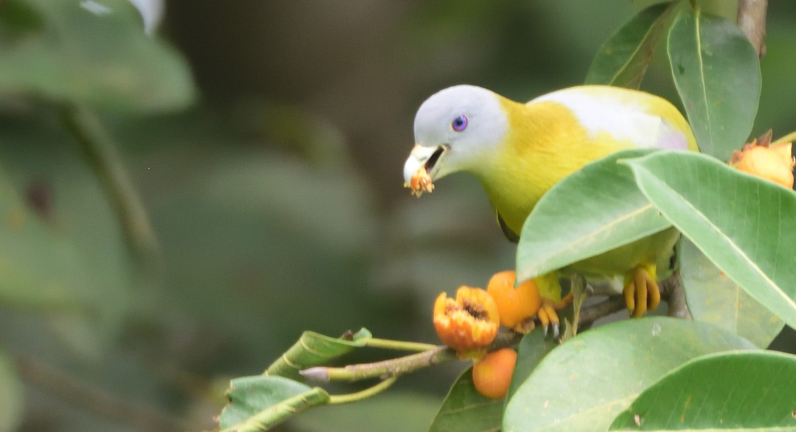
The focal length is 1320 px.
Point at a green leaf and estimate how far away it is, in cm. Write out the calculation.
Location: (586, 217)
Opposite edges: (517, 260), (652, 150)
Size in the image = sqrt((652 - 517)**2 + (260 - 150)**2) = 174 px
Physical size ~ 7.3 cm
Distance = focal length * physical size / size in the image = 1320 * 7.3 / 174 = 55.4 cm
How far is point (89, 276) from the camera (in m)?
0.932
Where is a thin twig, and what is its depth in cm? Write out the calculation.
Location: (401, 362)
Opposite edges: (304, 376), (521, 338)
Size in the image = sqrt((521 - 304)**2 + (376 - 338)**2) = 220 px
Physical size ~ 10.1 cm
Distance = focal length * physical size / size in the image = 1320 * 10.1 / 220 = 60.6 cm
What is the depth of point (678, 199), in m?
0.519
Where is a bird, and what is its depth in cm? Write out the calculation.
Location: (544, 161)
Opposite edges: (420, 106), (678, 232)
Size in the image = sqrt((678 - 420)**2 + (232 - 106)**2) = 287 px
Physical size ~ 15.3 cm
Distance = focal length * physical size / size in the image = 1320 * 15.3 / 287 = 70.4 cm
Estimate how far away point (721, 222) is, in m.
0.525
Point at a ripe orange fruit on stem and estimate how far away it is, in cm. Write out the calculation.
Location: (466, 319)
Opposite edges: (434, 317), (499, 321)
Size in the image = sqrt((499 - 434)**2 + (321 - 317)**2) = 65 px
Physical size ~ 3.1 cm
Distance = focal length * physical size / size in the image = 1320 * 3.1 / 65 = 63.0 cm
